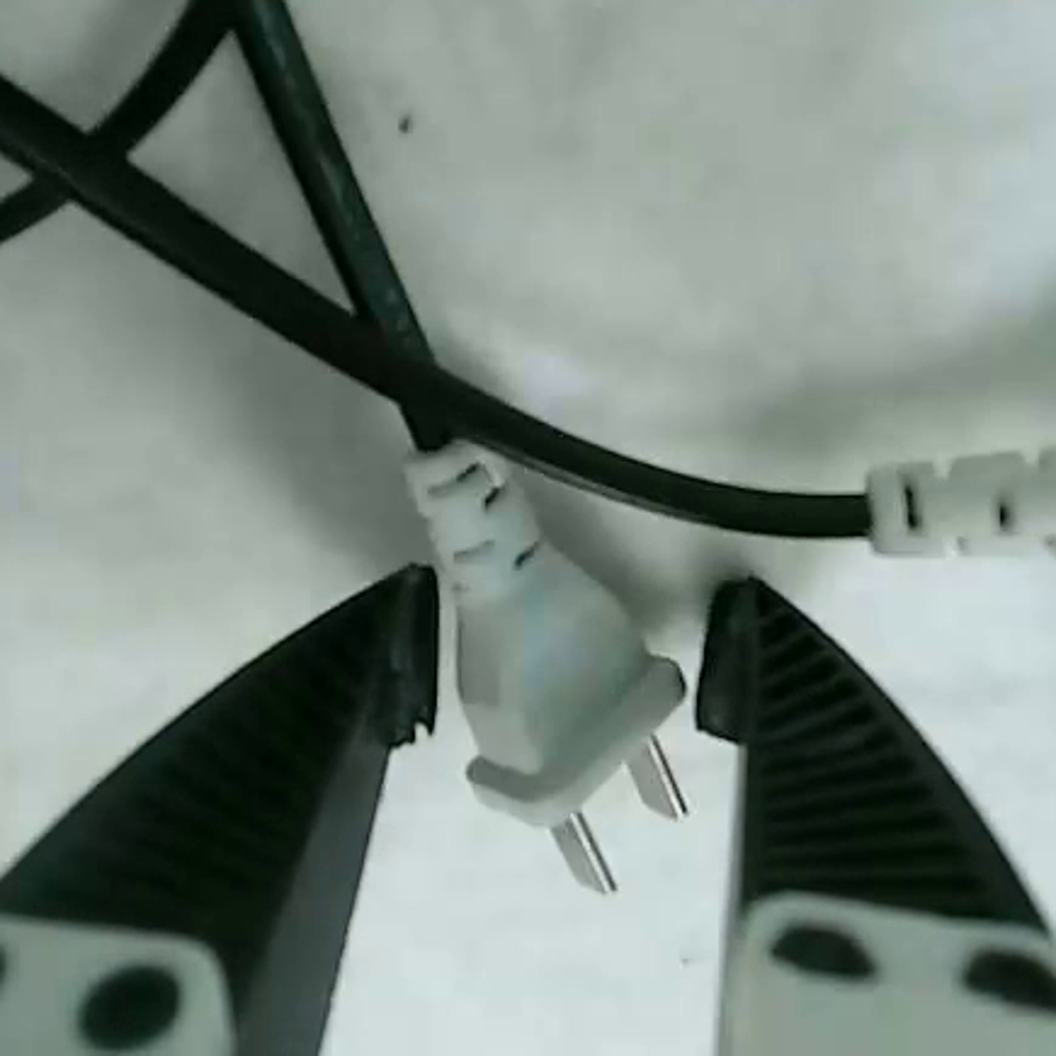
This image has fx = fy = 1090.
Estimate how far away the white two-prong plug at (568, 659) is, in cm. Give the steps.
Actual size ≈ 2.0 cm
Endpoints: (458, 682), (643, 644)
Size in pixels = sqrt((643 - 458)^2 + (682 - 644)^2) = 189 px
Distance from the camera = focal length * actual size / size in pixels = 1090 * 2.0 / 189 = 11.5 cm
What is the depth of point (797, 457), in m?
0.106
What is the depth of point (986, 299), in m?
0.095
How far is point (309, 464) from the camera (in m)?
0.112
